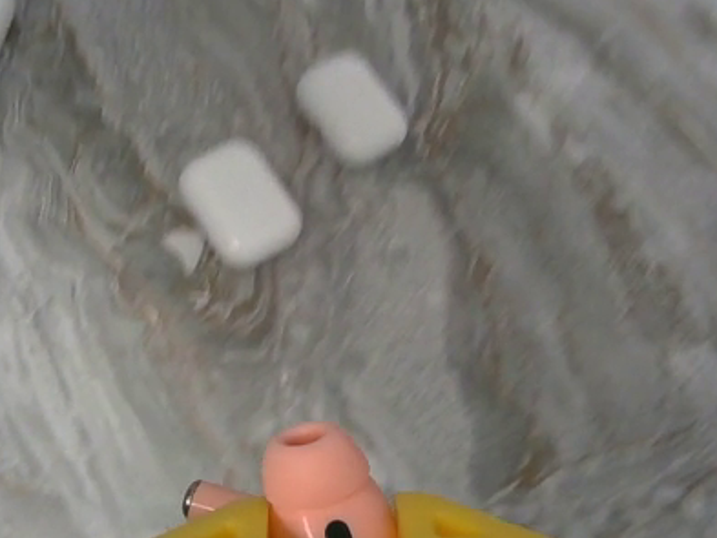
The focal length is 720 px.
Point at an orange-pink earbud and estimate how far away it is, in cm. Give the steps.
Pixel: (329, 526)
Opposite edges: (270, 524), (393, 512)
Span in the image = √((393 − 270)² + (524 − 512)²) = 124 px
Actual span ≈ 1.5 cm
Distance = focal length × actual span / span in the image = 720 × 1.5 / 124 = 8.7 cm
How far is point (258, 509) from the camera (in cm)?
8.6
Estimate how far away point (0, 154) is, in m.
0.334
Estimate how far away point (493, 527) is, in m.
0.079
